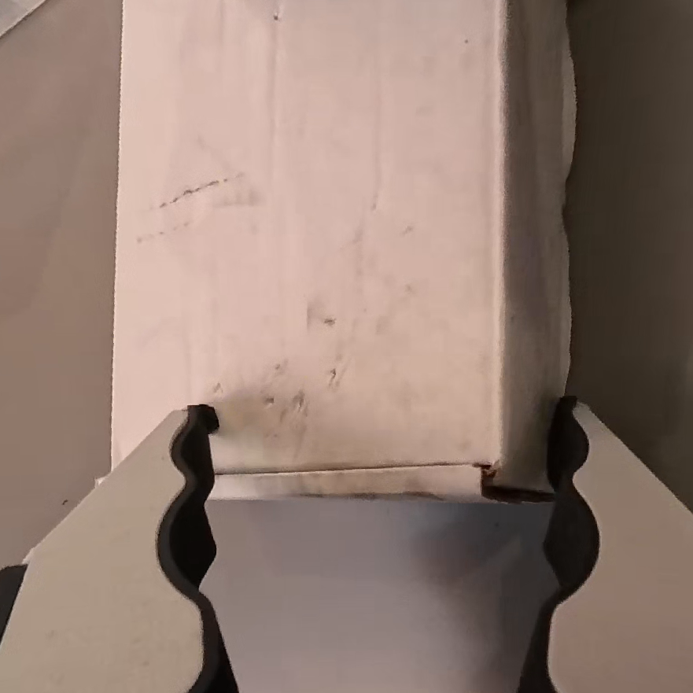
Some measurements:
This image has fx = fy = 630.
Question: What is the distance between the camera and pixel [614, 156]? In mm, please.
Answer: 162 millimetres

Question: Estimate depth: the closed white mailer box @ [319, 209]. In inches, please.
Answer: 5.6 inches

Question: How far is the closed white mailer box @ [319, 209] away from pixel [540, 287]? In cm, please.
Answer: 4.9 centimetres

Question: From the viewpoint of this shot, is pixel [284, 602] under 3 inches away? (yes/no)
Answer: no

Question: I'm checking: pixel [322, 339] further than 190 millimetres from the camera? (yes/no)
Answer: no

